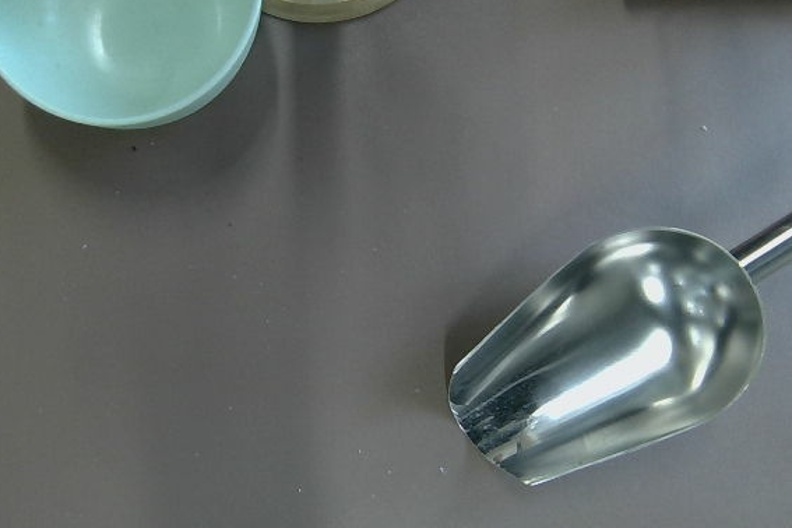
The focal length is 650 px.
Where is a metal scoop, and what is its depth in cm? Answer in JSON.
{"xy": [613, 356], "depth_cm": 31.3}
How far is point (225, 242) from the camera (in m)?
0.342
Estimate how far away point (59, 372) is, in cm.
34.3
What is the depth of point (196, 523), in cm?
34.0
